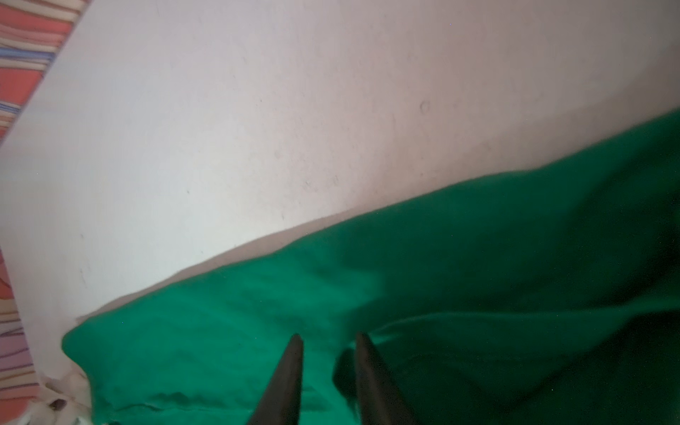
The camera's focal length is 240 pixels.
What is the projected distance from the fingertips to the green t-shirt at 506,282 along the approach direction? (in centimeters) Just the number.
0.6
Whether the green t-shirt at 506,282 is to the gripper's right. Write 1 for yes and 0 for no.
1
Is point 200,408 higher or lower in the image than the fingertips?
lower
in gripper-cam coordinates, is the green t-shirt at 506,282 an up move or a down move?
up
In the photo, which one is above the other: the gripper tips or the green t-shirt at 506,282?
the green t-shirt at 506,282
